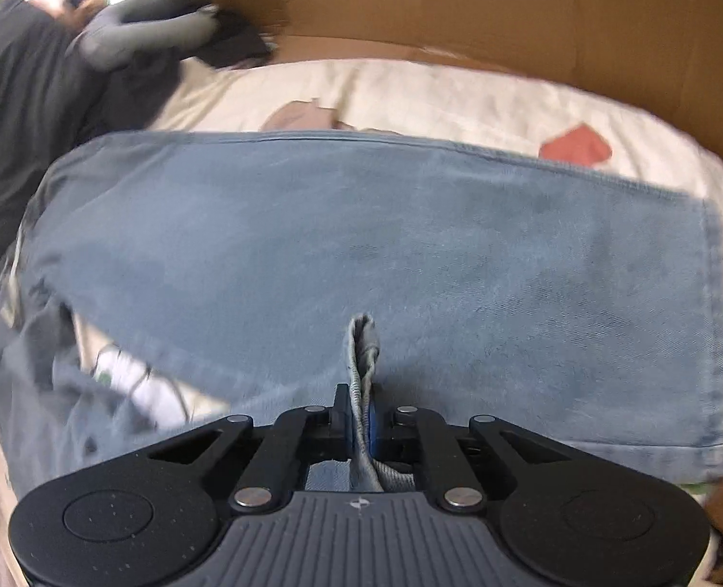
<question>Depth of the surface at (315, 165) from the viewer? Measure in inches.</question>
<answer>11.1 inches</answer>
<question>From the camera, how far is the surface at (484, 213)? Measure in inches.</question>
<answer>8.9 inches</answer>
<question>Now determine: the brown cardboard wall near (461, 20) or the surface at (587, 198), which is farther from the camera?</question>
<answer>The brown cardboard wall near (461, 20)</answer>
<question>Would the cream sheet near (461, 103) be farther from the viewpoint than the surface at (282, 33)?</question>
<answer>No</answer>
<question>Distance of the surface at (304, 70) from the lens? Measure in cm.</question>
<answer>37.1 centimeters</answer>
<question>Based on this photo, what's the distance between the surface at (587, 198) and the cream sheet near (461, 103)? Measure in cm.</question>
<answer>15.1 centimeters</answer>
